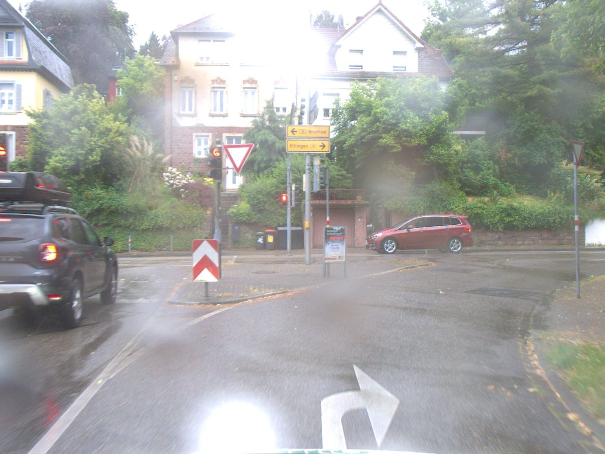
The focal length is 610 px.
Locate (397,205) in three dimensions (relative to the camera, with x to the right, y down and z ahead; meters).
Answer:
(5.18, -1.13, 33.38)

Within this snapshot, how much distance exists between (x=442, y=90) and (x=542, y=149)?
26.5 ft

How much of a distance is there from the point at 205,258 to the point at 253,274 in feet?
3.14

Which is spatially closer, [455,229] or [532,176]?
[455,229]

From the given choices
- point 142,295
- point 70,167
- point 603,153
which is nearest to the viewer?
point 142,295

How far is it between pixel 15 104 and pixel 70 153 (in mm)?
10774

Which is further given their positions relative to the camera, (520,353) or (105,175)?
(105,175)

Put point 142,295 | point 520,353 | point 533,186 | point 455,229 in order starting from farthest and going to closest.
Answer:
point 533,186 > point 455,229 > point 142,295 > point 520,353

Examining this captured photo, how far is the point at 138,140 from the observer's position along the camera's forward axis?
3522cm

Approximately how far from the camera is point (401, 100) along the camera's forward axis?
1374 inches

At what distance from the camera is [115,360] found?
6.43 metres

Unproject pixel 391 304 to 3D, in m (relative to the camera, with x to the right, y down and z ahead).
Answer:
(1.56, 1.29, 10.72)

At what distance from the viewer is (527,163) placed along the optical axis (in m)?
41.5

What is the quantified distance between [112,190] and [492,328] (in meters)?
29.4

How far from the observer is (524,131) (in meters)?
38.5

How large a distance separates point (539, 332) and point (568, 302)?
459 centimetres

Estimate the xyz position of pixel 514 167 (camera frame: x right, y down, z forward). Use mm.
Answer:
(13254, -3580, 38546)

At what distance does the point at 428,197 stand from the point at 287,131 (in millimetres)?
15812

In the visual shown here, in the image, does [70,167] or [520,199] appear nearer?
[70,167]

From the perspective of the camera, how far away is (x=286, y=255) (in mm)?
11653

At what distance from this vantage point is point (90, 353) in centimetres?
685

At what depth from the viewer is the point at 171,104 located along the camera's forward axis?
40787 millimetres

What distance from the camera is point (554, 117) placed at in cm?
4176
